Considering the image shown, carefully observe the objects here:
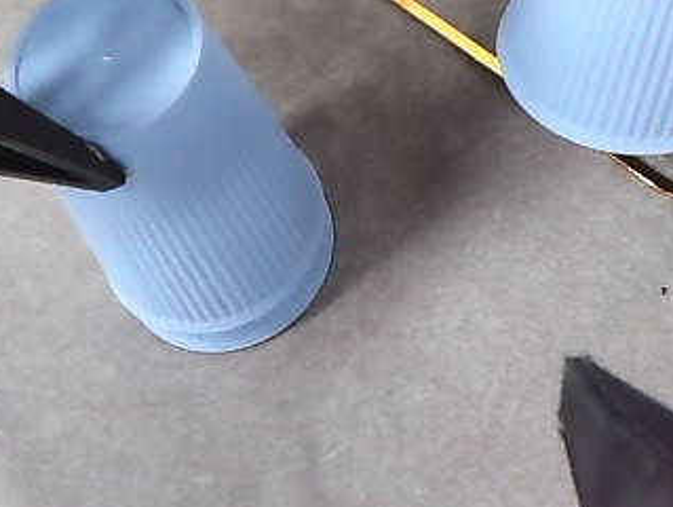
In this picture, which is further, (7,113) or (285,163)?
(285,163)

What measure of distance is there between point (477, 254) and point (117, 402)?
0.456 ft

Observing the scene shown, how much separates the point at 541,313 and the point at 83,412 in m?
0.16

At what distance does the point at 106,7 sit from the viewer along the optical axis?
24.4 centimetres

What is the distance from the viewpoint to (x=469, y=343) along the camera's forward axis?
0.33 metres

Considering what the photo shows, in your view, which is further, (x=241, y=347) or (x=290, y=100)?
(x=290, y=100)

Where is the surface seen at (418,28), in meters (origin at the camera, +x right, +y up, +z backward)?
(0.034, 0.091, -0.383)

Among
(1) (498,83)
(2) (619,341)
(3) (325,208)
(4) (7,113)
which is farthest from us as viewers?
(1) (498,83)

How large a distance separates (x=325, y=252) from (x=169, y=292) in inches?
2.57

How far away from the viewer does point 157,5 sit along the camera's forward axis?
0.795ft

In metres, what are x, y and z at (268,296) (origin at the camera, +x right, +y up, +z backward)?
(-0.023, -0.015, -0.321)

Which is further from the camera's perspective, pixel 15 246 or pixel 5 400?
pixel 15 246

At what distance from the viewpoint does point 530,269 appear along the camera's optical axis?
1.101 feet

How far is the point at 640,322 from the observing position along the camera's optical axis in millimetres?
322

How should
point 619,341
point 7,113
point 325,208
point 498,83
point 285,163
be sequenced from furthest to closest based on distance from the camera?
1. point 498,83
2. point 325,208
3. point 619,341
4. point 285,163
5. point 7,113

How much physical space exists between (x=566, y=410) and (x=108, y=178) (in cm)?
14.9

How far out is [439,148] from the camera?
359 mm

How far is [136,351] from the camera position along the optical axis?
1.146 ft

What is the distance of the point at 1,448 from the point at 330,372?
12.2cm

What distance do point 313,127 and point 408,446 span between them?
12.8cm

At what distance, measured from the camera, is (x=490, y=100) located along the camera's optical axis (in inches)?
14.31

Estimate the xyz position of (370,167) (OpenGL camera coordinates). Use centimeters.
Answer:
(1.3, 3.3, -36.1)

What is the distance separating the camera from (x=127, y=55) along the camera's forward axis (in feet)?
0.79
